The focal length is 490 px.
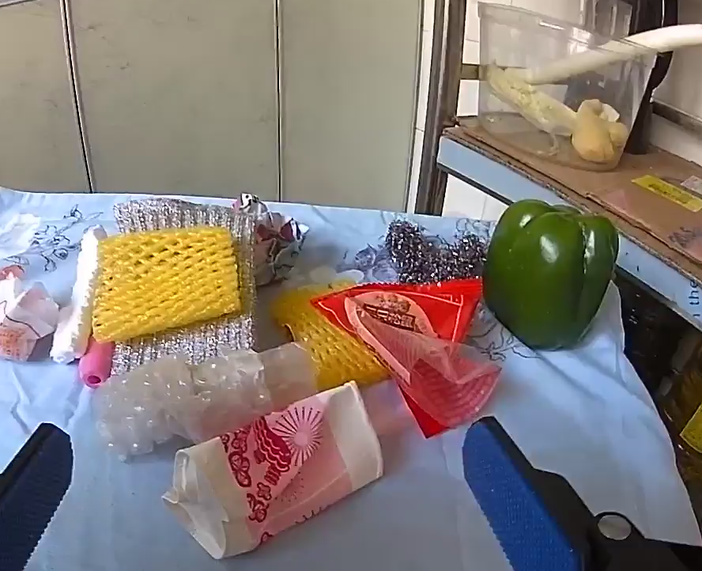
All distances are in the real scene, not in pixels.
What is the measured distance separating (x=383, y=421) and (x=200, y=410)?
0.096 m

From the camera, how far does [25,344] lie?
236 millimetres

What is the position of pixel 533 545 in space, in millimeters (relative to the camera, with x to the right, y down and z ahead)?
(37, 49, 79)

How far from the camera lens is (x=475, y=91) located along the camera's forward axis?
0.581m

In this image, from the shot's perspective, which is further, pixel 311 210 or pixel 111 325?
pixel 311 210

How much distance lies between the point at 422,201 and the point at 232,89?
0.473 m

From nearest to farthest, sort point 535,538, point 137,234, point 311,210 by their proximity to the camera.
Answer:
point 535,538 < point 137,234 < point 311,210

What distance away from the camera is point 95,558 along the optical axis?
160 mm

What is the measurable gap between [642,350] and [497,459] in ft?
2.333

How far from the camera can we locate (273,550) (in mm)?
180

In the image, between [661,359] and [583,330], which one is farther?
[661,359]

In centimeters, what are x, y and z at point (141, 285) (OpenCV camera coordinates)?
(-10.9, 0.0, 23.8)

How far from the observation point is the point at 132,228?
265mm

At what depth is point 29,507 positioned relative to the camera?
0.240ft

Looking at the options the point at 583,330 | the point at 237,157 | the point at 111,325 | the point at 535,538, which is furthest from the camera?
the point at 237,157

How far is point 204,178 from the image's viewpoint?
3.050 feet

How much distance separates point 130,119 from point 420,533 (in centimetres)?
83.1

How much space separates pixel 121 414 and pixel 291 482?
87 millimetres

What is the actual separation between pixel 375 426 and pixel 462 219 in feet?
0.716

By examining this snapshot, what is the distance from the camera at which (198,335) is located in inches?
9.50

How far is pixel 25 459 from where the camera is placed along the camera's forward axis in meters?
0.076

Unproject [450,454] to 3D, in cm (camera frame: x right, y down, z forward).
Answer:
(5.2, 8.3, 23.1)

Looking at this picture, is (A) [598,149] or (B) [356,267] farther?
(A) [598,149]
